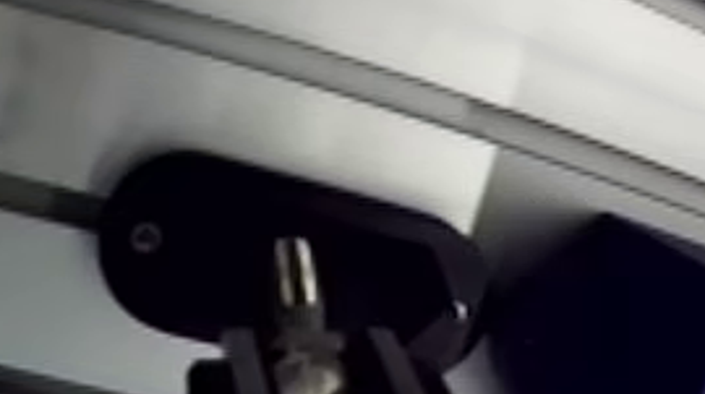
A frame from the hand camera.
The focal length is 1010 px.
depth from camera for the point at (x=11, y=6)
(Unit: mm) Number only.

229

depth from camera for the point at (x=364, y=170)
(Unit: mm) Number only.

258

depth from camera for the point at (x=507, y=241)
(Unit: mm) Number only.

274

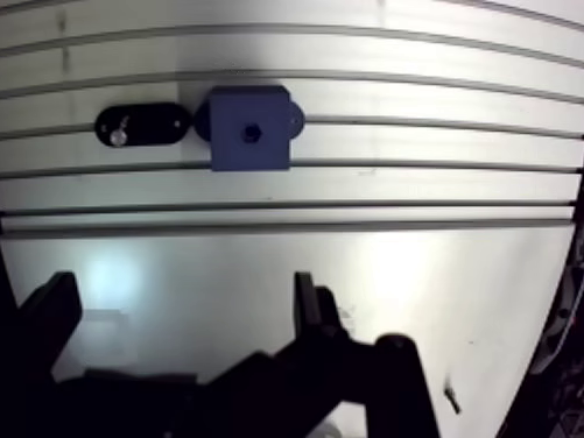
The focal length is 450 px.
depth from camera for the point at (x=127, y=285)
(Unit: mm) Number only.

524

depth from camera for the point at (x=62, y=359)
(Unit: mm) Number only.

560

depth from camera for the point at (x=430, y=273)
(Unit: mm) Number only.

566

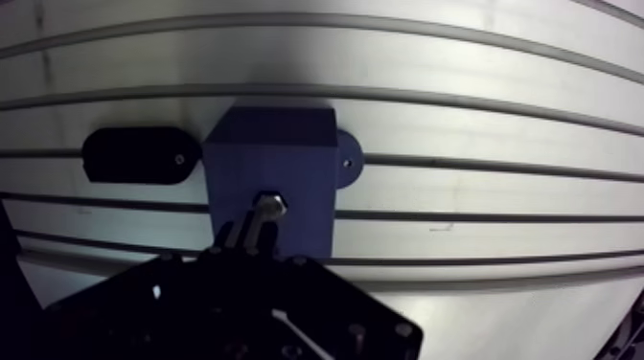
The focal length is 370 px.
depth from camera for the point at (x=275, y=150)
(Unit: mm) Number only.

195

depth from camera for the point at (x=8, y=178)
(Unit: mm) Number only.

283

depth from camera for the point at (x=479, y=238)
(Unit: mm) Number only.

308

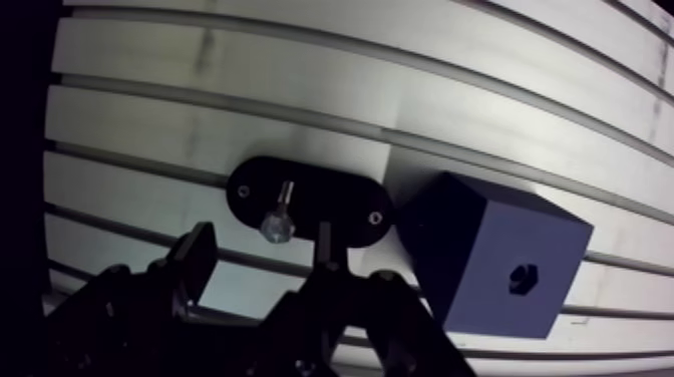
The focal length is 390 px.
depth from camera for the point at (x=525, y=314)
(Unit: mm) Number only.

190

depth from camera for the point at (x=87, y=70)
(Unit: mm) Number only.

216

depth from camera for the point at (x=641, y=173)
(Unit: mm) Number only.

242

